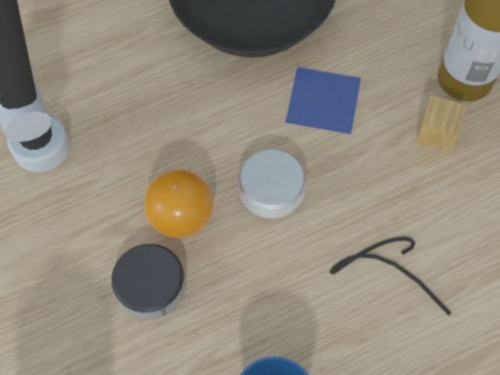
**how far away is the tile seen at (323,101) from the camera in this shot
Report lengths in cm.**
102.5 cm

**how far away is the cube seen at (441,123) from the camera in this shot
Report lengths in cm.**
95.8 cm

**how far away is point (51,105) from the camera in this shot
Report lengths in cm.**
103.0 cm

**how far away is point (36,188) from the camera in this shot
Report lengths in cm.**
97.6 cm

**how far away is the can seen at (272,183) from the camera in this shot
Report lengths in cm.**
93.7 cm

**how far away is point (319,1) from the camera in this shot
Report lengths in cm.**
109.2 cm

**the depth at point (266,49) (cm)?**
106.2 cm

